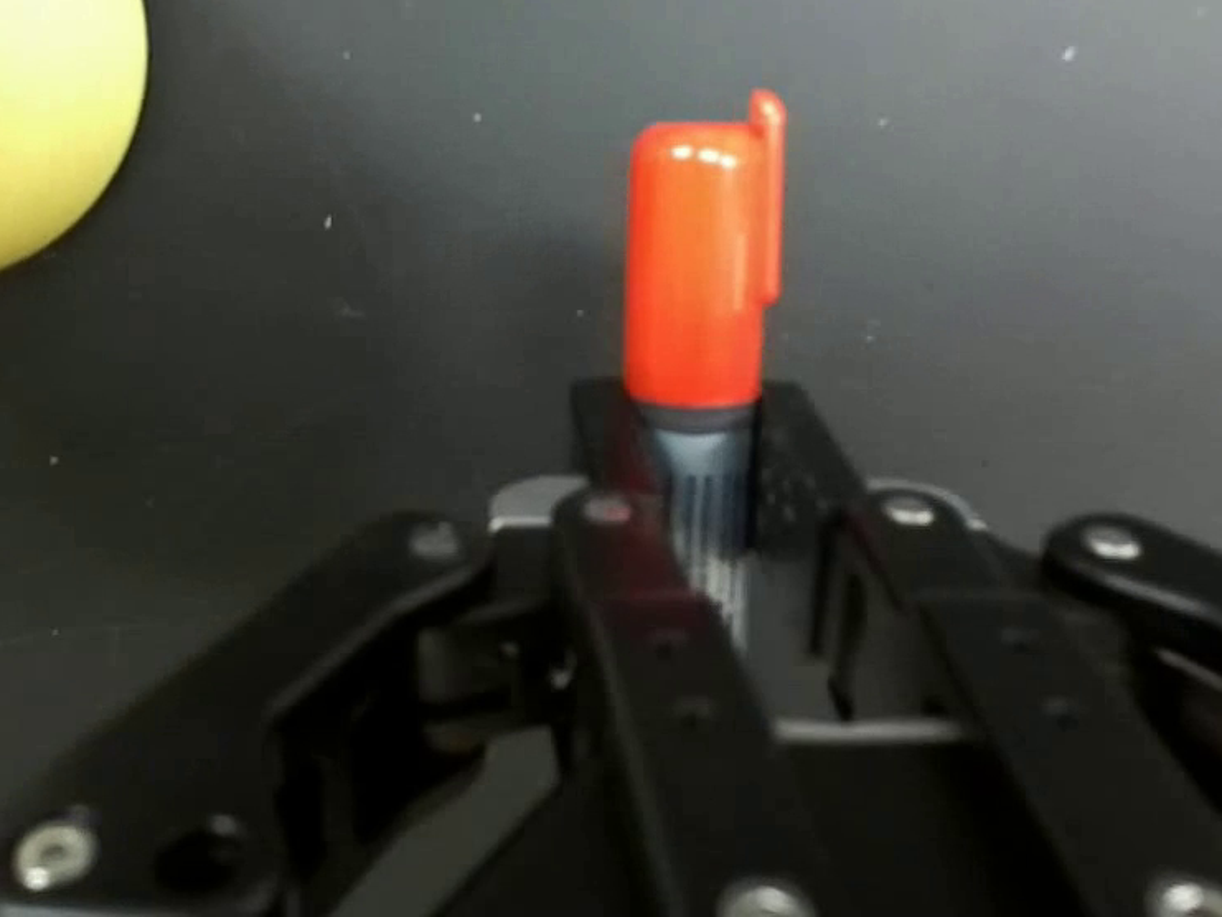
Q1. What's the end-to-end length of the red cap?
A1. close to 3.8 centimeters

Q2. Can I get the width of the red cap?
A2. Just about 2.0 centimeters.

